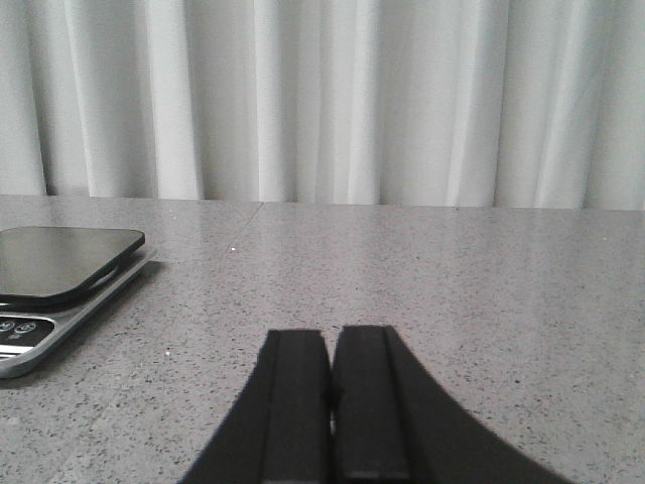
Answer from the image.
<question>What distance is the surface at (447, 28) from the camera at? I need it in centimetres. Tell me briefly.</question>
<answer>It's roughly 65.6 cm from the lens.</answer>
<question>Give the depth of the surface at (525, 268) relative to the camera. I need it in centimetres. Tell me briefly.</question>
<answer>Around 48.6 cm.</answer>
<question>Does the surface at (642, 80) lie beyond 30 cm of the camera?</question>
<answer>Yes</answer>
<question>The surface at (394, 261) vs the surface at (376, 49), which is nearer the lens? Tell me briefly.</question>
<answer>Should be the surface at (394, 261).</answer>
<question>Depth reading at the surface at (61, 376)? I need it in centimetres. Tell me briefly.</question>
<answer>30.8 cm.</answer>
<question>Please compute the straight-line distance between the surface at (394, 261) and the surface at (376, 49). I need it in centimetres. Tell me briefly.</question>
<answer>roughly 31.0 cm</answer>
